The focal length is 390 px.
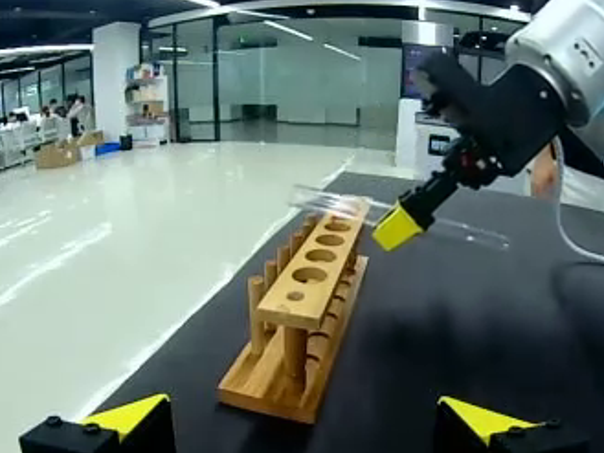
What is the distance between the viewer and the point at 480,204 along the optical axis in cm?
76.2

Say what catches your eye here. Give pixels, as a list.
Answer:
- tube [476, 233]

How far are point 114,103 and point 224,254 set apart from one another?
194.38 inches

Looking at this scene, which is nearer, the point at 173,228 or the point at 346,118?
the point at 173,228

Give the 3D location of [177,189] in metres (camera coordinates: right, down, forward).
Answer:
(-1.334, -0.408, 3.989)

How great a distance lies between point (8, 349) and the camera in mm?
1449

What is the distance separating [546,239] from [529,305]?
0.28 metres

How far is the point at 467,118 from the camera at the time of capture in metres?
0.27

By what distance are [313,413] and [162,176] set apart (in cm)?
468.4

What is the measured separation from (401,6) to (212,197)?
425.0 cm

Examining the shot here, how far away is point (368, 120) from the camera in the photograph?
583.4cm

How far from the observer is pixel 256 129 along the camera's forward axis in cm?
600.1

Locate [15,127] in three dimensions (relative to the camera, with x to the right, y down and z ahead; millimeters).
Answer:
(-4956, -1842, 5205)

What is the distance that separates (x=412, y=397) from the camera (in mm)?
250

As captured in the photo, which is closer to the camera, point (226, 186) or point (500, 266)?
point (500, 266)

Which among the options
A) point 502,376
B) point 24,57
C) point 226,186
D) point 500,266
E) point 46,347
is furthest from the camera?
point 24,57

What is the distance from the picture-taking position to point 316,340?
29.9cm

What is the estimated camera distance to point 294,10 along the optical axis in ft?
18.69
